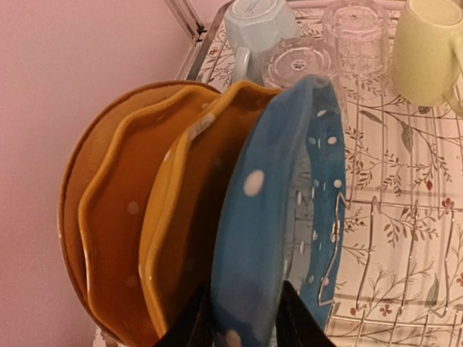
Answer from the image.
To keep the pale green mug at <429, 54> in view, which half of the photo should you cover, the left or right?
left
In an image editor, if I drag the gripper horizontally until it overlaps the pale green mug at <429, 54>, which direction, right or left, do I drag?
right
